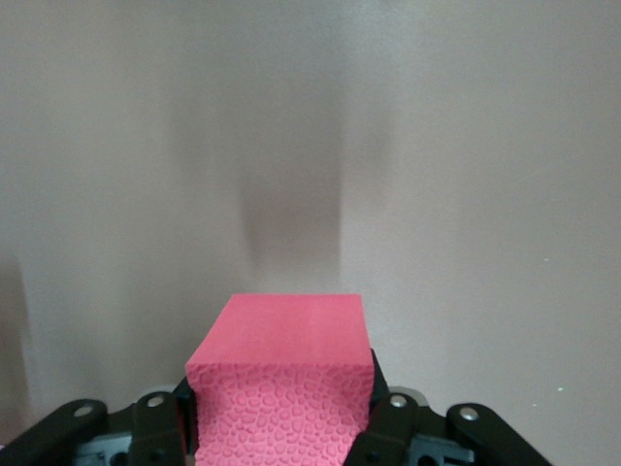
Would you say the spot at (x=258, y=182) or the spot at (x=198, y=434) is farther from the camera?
the spot at (x=258, y=182)
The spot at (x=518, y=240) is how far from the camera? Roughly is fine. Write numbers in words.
twenty-six centimetres
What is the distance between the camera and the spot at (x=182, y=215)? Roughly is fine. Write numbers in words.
twenty-seven centimetres
